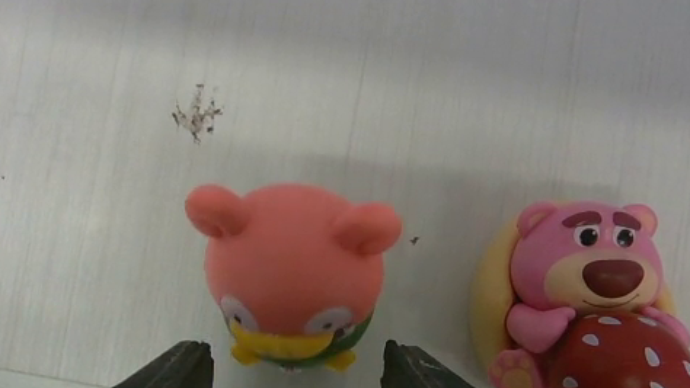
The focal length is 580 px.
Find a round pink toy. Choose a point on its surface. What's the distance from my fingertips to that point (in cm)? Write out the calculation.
Where the fingertips would meet: at (287, 328), depth ≈ 14.9 cm
Round pink toy: at (290, 275), depth ≈ 13.1 cm
Ahead = object depth - fingertip depth = 13.1 - 14.9 = -1.8 cm
Right of the fingertips ≈ 0.1 cm
Down from the fingertips ≈ -1.4 cm
Straight-line distance = sqrt(ahead^2 + right^2 + down^2) = sqrt((-1.8)^2 + 0.1^2 + (-1.4)^2) = 2.3 cm
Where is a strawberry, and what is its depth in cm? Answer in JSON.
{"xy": [629, 366], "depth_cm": 12.0}
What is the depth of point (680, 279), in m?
0.17
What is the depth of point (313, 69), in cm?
18.1
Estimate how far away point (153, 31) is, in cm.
18.4
